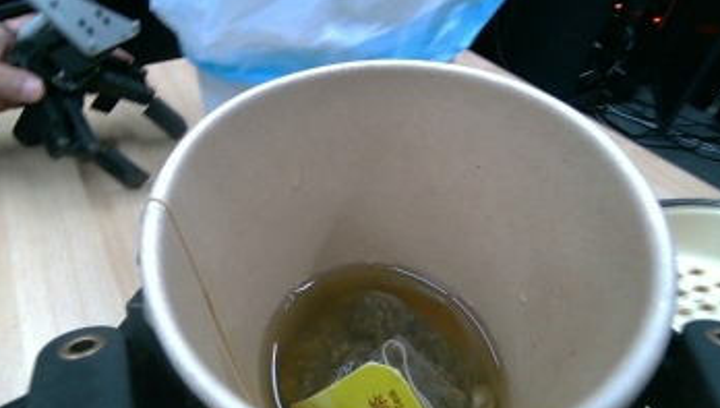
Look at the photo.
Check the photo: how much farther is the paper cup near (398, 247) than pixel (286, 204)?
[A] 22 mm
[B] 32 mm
B
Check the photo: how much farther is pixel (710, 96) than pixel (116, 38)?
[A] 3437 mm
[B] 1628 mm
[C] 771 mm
B
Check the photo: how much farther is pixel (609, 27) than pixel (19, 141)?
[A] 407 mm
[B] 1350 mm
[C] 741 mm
B
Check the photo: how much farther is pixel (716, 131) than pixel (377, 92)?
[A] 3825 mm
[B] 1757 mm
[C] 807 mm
B
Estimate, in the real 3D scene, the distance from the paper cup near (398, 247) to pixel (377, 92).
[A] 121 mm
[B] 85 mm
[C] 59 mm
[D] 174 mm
C
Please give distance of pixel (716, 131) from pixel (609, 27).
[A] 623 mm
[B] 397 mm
A
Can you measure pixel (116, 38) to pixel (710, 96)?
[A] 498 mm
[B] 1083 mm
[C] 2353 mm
C
